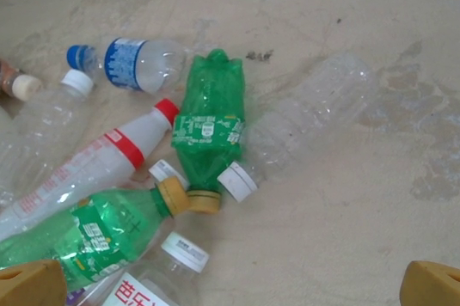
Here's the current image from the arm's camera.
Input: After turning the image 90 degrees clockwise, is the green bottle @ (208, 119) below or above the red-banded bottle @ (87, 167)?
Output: below
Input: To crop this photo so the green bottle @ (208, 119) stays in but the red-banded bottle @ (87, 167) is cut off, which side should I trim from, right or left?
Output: left
